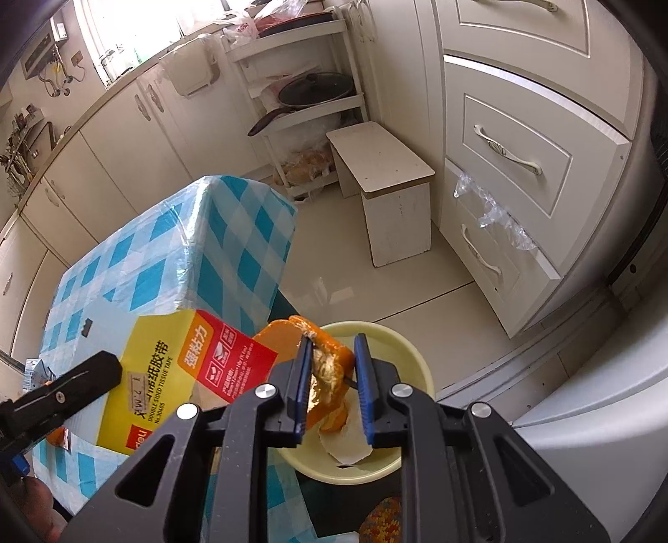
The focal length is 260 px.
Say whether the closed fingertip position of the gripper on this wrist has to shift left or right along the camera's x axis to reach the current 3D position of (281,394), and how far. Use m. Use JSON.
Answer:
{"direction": "left", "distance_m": 0.019}

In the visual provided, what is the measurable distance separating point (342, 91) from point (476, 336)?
2.650 feet

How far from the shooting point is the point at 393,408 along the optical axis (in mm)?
73

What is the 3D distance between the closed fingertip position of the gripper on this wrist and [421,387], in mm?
204

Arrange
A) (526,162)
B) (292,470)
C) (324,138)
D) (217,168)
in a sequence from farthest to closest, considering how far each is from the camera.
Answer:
1. (217,168)
2. (324,138)
3. (292,470)
4. (526,162)

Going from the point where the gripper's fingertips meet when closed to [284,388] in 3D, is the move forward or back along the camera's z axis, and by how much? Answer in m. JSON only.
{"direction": "back", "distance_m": 0.047}

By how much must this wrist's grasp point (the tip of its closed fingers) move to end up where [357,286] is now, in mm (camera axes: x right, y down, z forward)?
(58, -19, 542)

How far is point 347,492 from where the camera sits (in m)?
0.386

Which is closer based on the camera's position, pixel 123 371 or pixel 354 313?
pixel 123 371

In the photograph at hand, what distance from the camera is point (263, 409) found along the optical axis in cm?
7.0

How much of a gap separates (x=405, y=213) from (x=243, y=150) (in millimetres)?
746

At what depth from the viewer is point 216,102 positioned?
2.355ft

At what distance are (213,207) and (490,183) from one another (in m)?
0.424

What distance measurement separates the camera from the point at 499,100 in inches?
8.86

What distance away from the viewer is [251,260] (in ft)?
1.391

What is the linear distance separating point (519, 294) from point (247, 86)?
3.228 ft

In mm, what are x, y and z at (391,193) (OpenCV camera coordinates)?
(121, -184, 516)

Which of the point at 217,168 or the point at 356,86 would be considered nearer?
the point at 356,86

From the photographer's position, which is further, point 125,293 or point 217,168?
point 217,168

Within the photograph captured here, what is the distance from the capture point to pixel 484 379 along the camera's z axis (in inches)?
18.14

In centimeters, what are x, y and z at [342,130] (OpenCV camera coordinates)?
(2.6, -44.9, 68.5)

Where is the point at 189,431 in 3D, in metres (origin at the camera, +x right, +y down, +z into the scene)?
(-0.041, 0.043, 0.054)

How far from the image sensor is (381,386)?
3.21 inches

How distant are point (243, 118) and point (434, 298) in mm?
923

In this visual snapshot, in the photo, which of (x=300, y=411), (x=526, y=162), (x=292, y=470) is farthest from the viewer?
(x=292, y=470)

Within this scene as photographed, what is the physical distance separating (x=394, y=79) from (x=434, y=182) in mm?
279

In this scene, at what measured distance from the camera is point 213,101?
710mm
